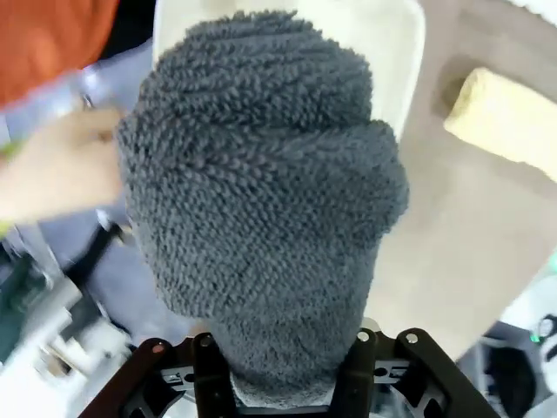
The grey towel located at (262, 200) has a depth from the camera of 6.2 cm.
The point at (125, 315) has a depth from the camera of 281.7 cm.
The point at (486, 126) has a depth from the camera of 24.8 cm.
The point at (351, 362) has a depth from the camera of 9.3 cm.
